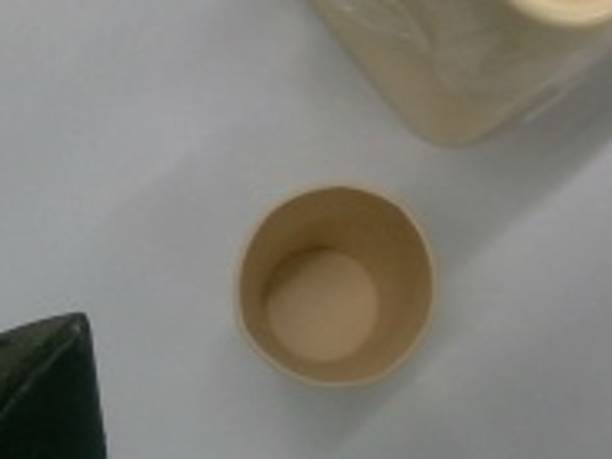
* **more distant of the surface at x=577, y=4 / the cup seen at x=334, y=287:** the cup seen at x=334, y=287
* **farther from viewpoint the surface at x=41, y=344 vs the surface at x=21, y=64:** the surface at x=21, y=64
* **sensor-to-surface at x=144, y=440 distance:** 13 inches
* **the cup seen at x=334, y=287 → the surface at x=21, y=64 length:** 7 inches
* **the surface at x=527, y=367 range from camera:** 13 inches
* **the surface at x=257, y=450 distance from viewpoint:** 13 inches
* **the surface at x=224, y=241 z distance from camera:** 13 inches
